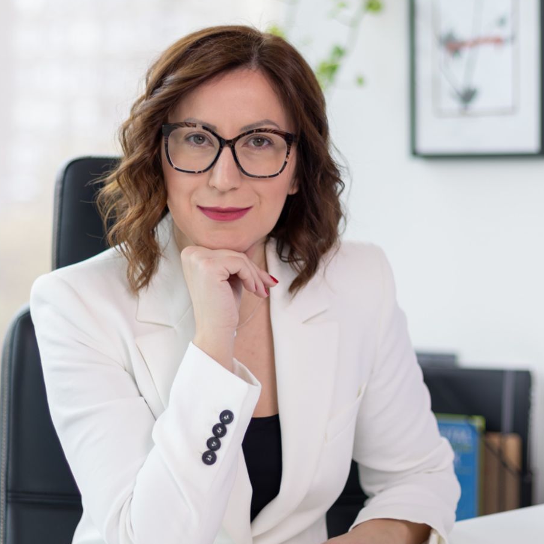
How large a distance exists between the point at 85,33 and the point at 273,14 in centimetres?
51

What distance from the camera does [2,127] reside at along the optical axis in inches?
112

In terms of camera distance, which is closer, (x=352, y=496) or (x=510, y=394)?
(x=352, y=496)

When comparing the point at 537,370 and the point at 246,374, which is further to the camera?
the point at 537,370

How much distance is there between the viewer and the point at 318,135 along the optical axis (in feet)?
5.50

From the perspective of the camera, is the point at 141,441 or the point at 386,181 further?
the point at 386,181

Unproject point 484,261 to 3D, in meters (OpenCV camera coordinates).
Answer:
(0.51, -0.02, 2.60)

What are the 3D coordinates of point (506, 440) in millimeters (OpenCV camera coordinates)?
(532, 381, 2436)

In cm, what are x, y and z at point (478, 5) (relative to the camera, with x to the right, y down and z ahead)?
(48, -62, 255)

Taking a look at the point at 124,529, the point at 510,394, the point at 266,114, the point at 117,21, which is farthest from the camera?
the point at 117,21

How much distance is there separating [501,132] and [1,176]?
1.27m

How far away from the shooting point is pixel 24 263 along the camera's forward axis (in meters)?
2.83

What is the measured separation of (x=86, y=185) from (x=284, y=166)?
33 cm

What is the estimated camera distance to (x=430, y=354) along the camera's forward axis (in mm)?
2549

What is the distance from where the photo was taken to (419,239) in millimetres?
2694

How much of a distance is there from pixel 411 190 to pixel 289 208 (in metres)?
0.99

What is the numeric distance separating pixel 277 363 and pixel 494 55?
4.09 ft

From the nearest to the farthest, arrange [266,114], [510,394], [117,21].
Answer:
1. [266,114]
2. [510,394]
3. [117,21]

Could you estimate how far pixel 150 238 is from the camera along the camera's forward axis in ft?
5.28

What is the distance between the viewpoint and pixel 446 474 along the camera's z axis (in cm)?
160

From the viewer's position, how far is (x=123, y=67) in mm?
2959

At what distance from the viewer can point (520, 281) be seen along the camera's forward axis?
8.39 feet

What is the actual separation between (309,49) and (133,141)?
1.34 m
